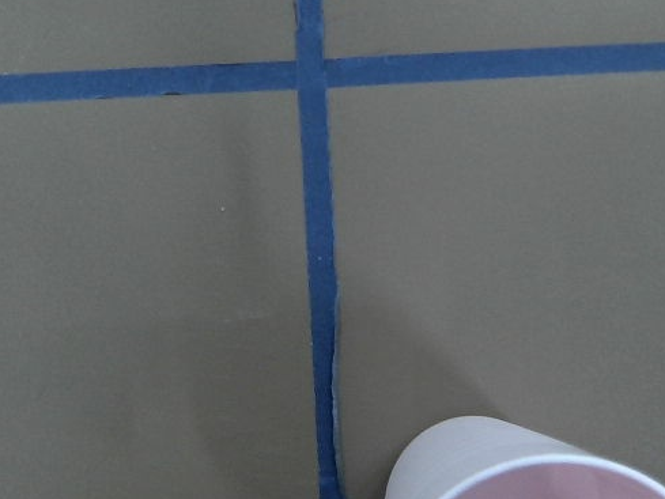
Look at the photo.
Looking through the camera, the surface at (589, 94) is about 22 centimetres away.
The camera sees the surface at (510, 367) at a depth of 21 centimetres.
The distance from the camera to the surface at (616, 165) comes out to 21 centimetres.
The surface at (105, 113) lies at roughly 22 centimetres from the camera.
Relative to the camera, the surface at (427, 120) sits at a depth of 22 centimetres.
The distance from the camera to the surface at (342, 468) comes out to 21 centimetres.
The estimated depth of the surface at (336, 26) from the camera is 22 centimetres.
